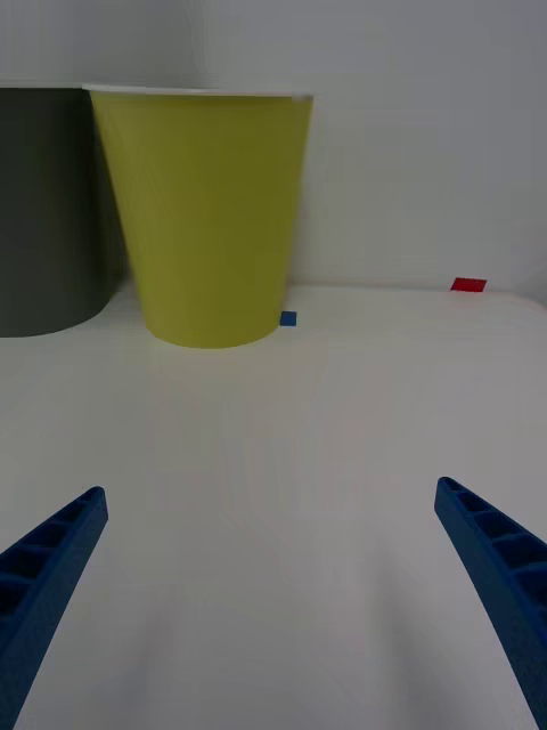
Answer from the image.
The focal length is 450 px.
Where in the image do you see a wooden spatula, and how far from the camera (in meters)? not in view
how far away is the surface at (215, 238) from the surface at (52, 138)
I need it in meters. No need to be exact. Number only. 0.17
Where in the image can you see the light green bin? (210, 217)
